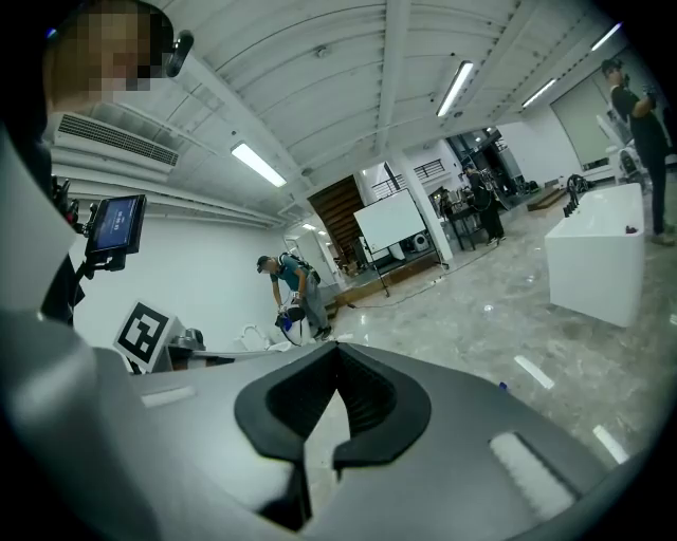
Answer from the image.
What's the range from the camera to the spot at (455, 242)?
3.16 m

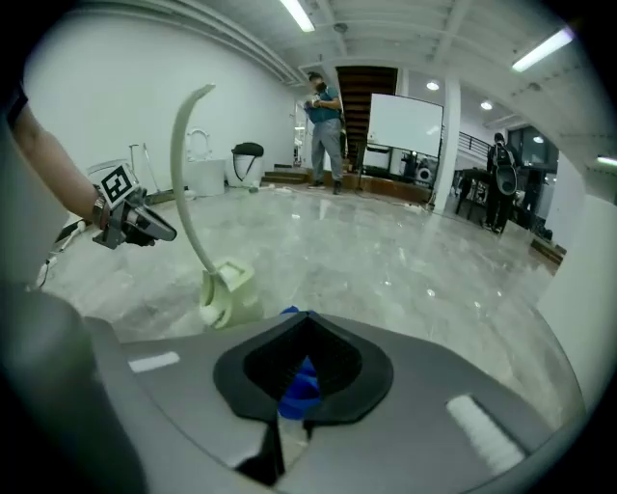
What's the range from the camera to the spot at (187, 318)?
0.24 m

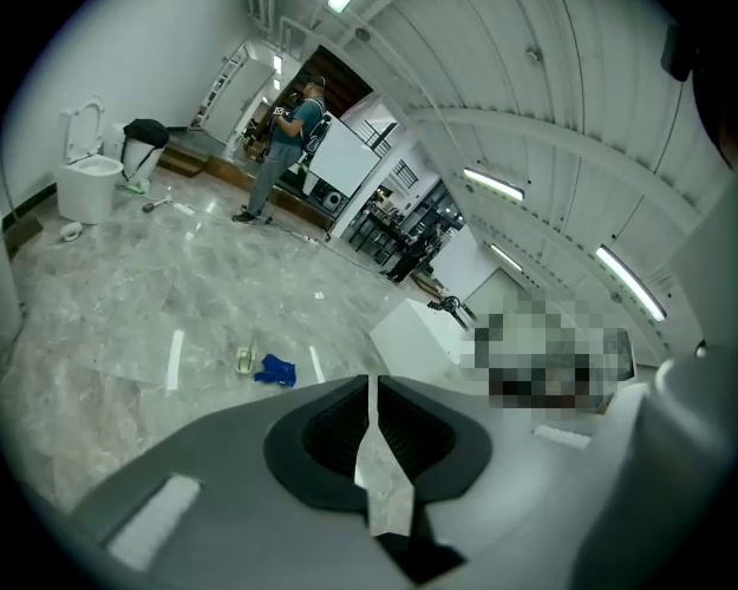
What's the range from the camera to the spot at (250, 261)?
1.40 m

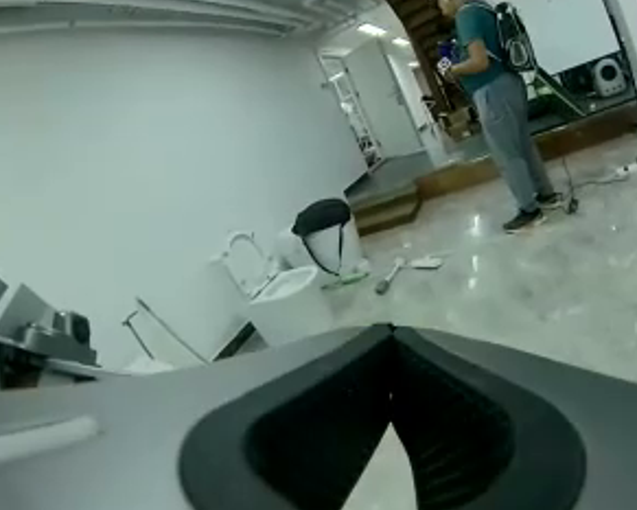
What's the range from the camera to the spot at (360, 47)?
4.20 m

